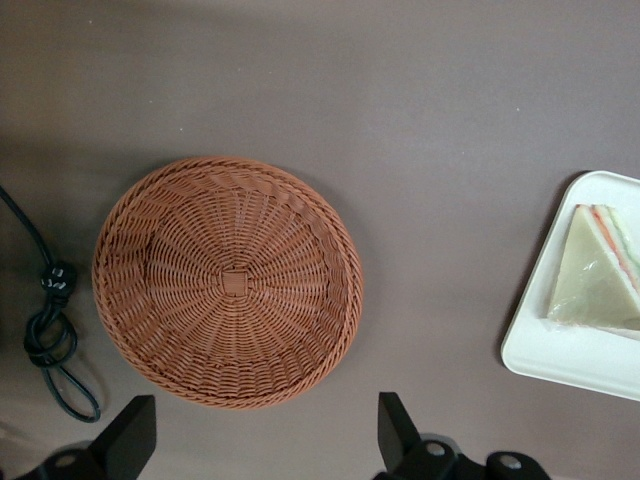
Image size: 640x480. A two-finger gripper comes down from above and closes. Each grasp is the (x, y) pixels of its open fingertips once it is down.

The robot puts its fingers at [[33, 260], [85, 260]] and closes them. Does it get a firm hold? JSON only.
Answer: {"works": false, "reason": "slips"}

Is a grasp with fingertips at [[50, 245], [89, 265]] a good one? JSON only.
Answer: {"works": false, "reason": "misses"}

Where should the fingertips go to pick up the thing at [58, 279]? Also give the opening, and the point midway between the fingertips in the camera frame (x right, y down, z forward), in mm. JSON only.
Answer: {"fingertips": [[33, 281], [91, 284]], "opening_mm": 69, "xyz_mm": [-309, 46, 458]}

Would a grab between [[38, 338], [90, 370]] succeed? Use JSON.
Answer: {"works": false, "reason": "finger_hits_object"}

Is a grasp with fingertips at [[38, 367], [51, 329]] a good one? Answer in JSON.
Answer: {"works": true}

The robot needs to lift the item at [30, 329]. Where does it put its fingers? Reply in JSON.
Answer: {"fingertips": [[18, 329], [74, 367]]}

